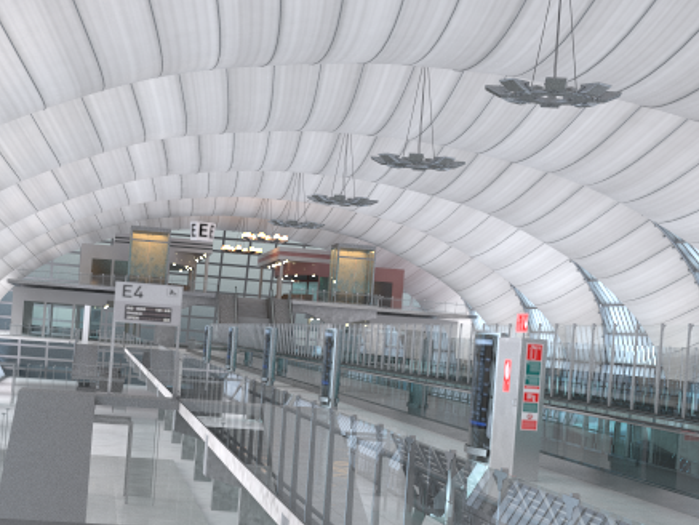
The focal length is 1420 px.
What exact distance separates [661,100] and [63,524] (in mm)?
33955

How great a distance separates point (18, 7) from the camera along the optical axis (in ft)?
140

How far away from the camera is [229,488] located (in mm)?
52818

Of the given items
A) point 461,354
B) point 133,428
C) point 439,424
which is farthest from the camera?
point 133,428

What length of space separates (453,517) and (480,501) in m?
0.51

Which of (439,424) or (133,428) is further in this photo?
(133,428)

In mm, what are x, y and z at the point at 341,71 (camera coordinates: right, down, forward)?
(-374, -8403, 63067)

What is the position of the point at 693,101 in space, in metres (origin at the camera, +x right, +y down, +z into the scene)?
(12.43, -5.79, 52.20)

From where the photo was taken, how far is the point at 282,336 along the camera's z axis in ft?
208

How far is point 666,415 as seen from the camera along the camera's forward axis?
19.8m

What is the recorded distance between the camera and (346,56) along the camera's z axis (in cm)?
5089

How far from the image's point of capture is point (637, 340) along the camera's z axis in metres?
21.8

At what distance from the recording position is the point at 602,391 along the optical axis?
23.0 metres

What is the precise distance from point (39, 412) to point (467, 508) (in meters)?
24.1

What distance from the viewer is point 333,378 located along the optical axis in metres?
33.1

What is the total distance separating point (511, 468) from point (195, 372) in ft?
33.3

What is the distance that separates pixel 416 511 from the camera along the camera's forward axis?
8085mm

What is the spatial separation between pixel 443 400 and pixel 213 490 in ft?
89.4

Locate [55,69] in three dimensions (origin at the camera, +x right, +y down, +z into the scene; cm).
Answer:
(-954, -623, 4595)

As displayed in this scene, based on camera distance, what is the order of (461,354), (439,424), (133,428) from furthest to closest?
1. (133,428)
2. (461,354)
3. (439,424)

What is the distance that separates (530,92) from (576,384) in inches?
740
